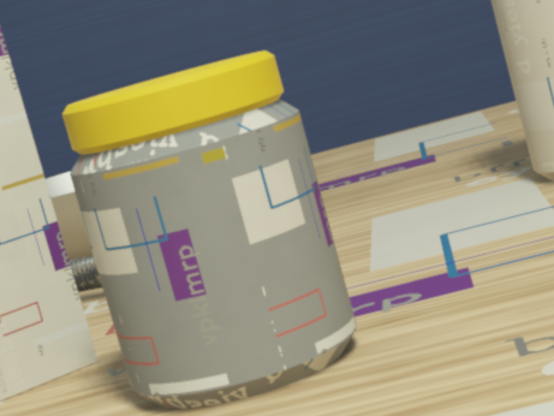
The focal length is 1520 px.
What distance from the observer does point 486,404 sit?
1.231ft

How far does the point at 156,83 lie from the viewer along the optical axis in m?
0.437

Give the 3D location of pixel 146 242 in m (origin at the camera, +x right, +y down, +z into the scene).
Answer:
(-0.038, 0.010, 0.437)

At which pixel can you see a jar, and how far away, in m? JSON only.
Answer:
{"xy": [209, 233], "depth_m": 0.433}

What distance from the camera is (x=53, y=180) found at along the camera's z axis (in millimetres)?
920

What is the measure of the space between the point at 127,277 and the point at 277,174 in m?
0.053

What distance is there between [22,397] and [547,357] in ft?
0.682

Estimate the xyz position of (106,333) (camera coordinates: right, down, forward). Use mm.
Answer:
(-68, 50, 608)

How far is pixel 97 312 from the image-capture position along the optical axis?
66.5 centimetres

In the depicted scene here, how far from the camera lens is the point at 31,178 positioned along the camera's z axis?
0.542m

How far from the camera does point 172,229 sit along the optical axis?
0.433 meters

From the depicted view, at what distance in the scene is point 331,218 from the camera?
0.752m

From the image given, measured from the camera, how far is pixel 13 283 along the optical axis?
1.760 ft
